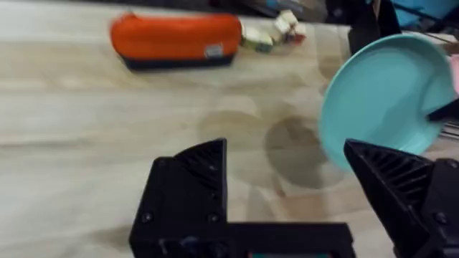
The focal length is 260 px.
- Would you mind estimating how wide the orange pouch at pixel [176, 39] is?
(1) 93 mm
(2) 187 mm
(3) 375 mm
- 1
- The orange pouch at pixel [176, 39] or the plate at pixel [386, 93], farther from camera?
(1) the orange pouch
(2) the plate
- 1
